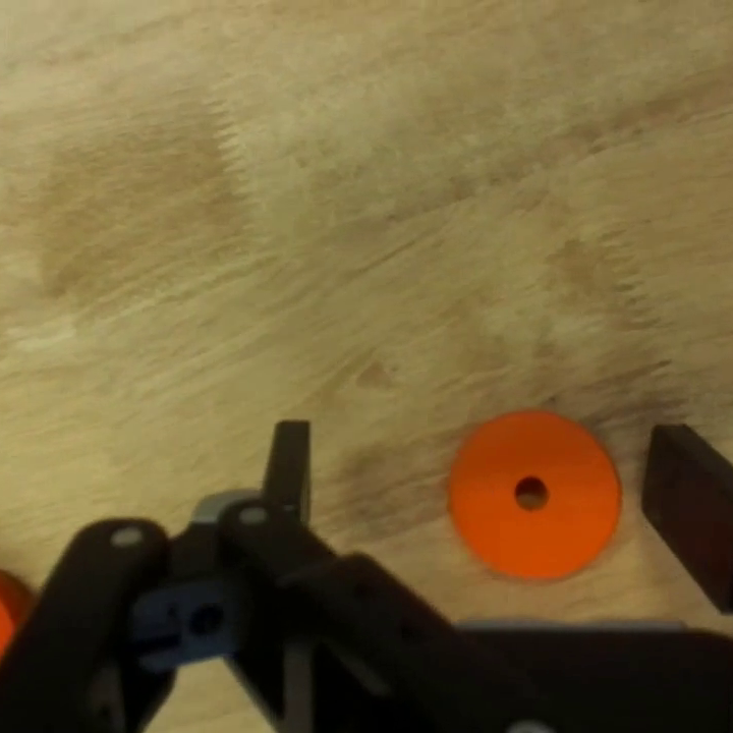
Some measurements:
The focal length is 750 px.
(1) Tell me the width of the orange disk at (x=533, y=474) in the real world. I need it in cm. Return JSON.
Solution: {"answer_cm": 3.6}
